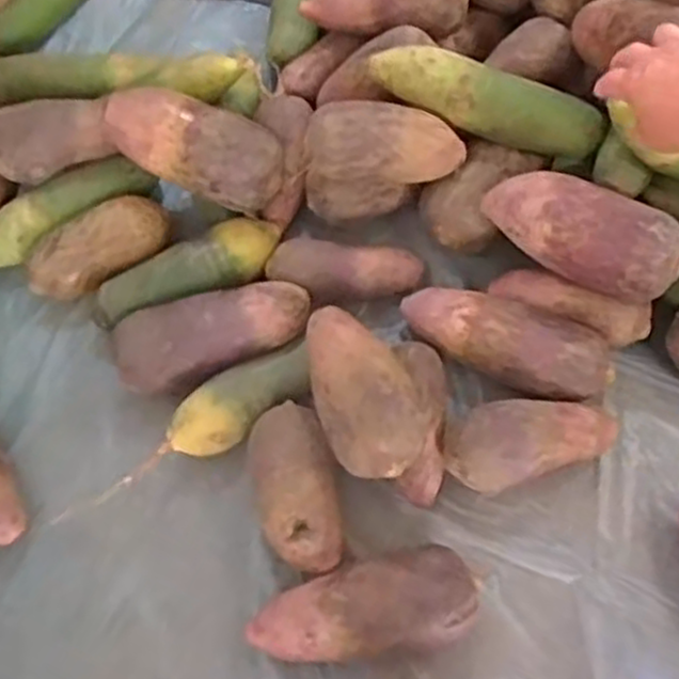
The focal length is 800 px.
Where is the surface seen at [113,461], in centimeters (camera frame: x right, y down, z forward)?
(-19.7, 10.7, 70.1)

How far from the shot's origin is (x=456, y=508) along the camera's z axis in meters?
0.70

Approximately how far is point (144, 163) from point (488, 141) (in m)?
0.31

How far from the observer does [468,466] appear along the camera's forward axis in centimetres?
64.5

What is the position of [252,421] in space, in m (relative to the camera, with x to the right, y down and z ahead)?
(-0.075, 0.070, 0.689)

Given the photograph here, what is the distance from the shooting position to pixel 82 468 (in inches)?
27.58

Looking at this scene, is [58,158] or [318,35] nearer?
[58,158]

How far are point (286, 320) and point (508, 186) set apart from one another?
22.5 centimetres

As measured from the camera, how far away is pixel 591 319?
0.71 meters

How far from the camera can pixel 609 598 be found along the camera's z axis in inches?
25.79

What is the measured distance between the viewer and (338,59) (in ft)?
2.67

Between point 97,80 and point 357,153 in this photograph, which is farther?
point 97,80

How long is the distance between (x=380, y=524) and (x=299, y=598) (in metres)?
0.10

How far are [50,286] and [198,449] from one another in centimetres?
21.4

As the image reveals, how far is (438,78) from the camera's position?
694 millimetres

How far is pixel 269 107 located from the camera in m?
0.81

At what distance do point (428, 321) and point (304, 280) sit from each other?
11.9cm

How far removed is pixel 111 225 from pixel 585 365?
0.45 meters

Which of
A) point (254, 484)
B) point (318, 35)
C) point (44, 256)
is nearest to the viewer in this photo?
point (254, 484)

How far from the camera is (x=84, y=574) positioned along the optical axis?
26.82 inches

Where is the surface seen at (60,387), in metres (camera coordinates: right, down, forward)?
(-0.248, 0.042, 0.712)

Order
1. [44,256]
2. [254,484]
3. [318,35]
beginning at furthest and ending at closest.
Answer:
[318,35]
[44,256]
[254,484]
